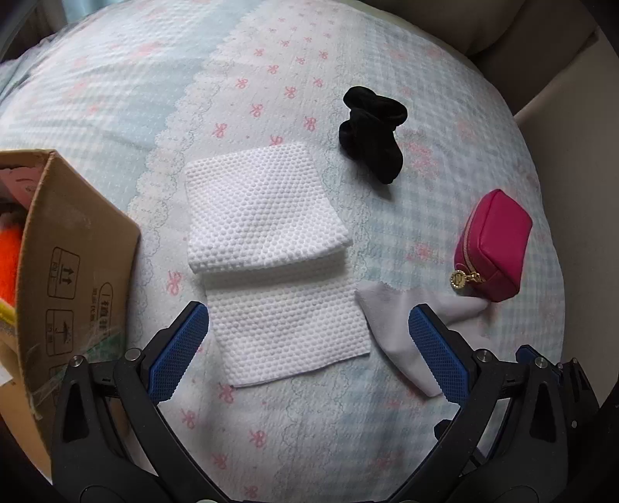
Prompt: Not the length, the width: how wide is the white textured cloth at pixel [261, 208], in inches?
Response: Just about 3.6 inches.

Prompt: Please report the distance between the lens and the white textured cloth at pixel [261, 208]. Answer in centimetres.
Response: Roughly 15.1 centimetres from the viewpoint.

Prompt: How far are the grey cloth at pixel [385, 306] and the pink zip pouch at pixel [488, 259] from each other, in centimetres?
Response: It's about 9.0 centimetres.

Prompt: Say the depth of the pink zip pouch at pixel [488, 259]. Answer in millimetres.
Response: Looks like 143 millimetres.

